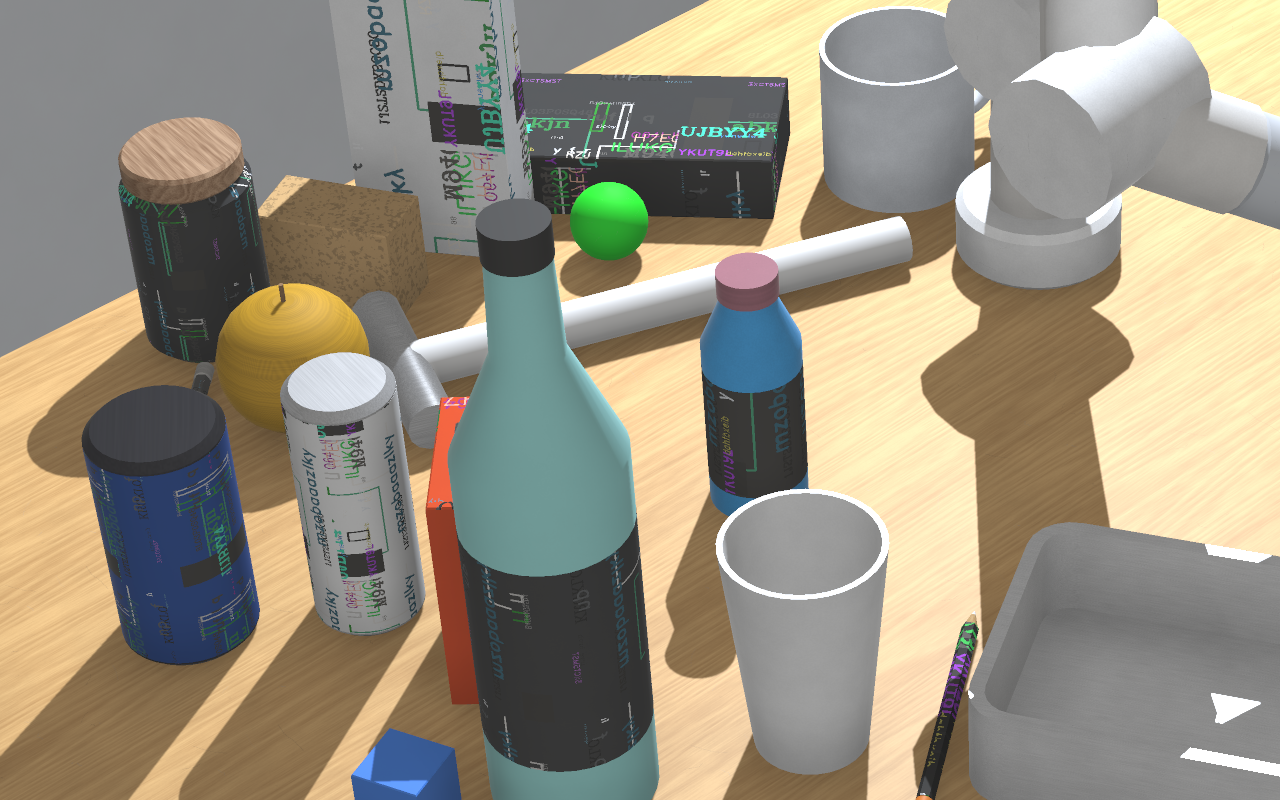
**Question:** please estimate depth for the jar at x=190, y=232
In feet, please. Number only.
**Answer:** 5.5

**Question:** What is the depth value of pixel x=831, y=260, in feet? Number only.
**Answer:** 5.7

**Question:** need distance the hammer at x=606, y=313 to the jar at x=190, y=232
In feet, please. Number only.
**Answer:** 0.7

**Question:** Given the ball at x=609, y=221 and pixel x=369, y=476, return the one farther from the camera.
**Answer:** ball at x=609, y=221

